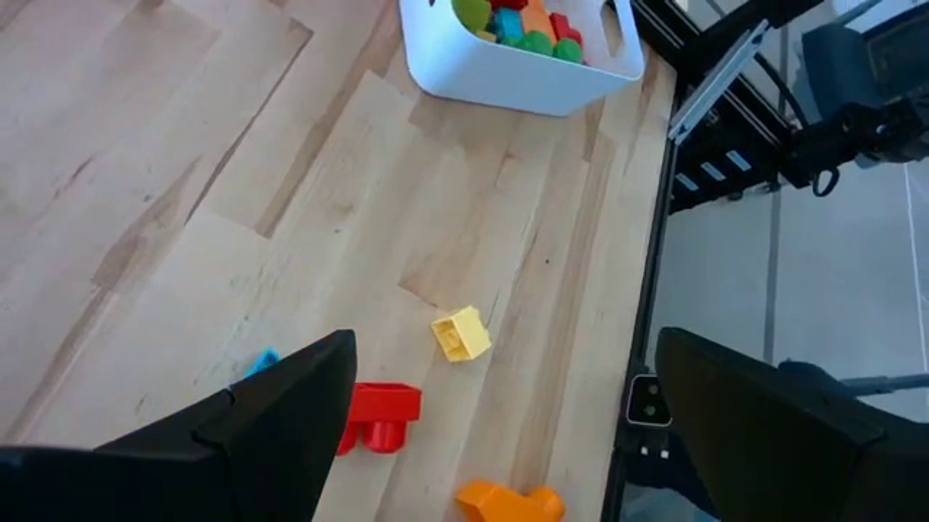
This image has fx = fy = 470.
(1) If the jaws kept going straight ahead, would they pass within 5 centimeters of the yellow brick located at x=460, y=334? Return a boolean.
Solution: False
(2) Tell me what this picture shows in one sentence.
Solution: A view between two black gripper fingers shows a wooden tabletop with a few colourful toy blocks scattered on it, a white bin holding more blocks, and dark equipment beyond the table's edge.
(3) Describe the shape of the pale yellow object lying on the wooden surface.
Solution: It is a small, roughly cube-shaped block with a hollow open side.
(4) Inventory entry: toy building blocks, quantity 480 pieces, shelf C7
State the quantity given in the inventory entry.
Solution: 480 pieces
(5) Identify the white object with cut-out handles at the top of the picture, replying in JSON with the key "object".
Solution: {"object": "storage bin"}
(6) Say the move that gets the fingers lined up with the red brick located at x=381, y=413. Answer in centimeters. Use signs: + is left and up.
Solution: [6.2, -12.0]
